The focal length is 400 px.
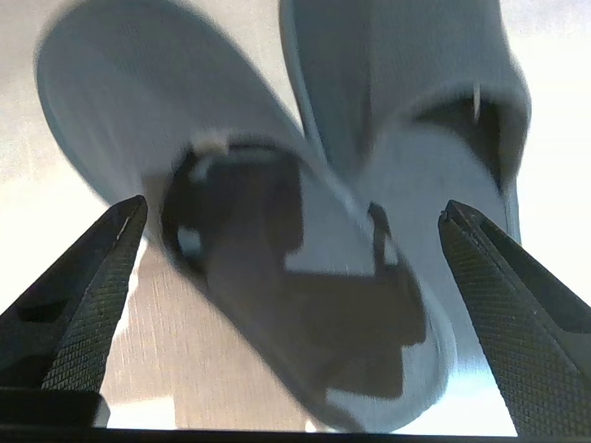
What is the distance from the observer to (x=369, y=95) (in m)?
0.230

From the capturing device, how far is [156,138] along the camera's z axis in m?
0.209

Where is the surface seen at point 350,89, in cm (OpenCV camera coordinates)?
(3.1, -7.5, 23.2)

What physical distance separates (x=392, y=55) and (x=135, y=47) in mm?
144

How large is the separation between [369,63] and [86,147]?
0.167 metres

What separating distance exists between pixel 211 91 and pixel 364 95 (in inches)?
3.38

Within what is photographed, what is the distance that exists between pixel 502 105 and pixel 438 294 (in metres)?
0.111

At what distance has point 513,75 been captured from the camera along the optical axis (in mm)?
232

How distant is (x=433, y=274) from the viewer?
216 mm

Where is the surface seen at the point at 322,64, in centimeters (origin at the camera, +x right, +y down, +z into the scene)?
(1.5, -9.1, 23.4)

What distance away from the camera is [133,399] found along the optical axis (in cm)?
21.0

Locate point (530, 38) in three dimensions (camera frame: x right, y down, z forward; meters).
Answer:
(0.131, -0.102, 0.234)

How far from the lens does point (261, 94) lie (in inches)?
9.03

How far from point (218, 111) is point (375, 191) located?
0.097 metres

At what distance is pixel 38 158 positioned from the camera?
22.7 centimetres

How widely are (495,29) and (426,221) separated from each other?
0.117 meters

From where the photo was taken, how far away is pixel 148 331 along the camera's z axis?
215 mm

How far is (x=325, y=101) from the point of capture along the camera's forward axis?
233mm
